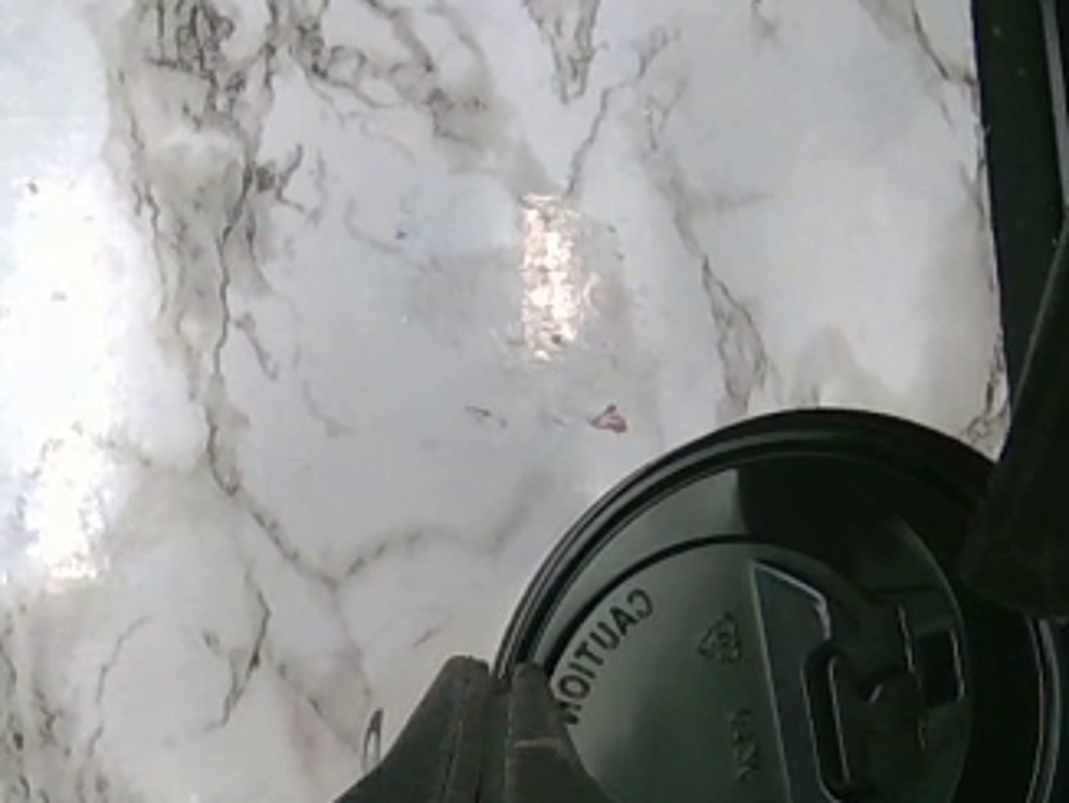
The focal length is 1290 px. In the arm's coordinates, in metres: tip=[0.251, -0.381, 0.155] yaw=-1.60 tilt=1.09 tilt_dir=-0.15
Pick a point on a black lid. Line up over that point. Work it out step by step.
Black lid: pixel (827, 729)
Where the gripper would land: (380, 743)
Gap right in the picture: about 0.053 m
Gap up in the picture: about -0.001 m
Picture right, in the arm's axes = (cos(yaw), sin(yaw)) = (cos(-1.60), sin(-1.60)) = (-0.029, -1.000)
Picture up, in the arm's axes = (-sin(yaw), cos(yaw)) = (1.000, -0.029)
Move = gap right * picture right + gap up * picture up = 0.053 * (-0.029, -1.000) + (-0.001) * (1.000, -0.029) = (-0.003, -0.053) m
New position = tip + move = (0.251, -0.381) + (-0.003, -0.053) = (0.248, -0.434) m
Distance to move = sqrt((-0.003)^2 + (-0.053)^2) = 0.053 m
Lined up to begin with (within 0.02 m)? 0.053 >= 0.02, so no
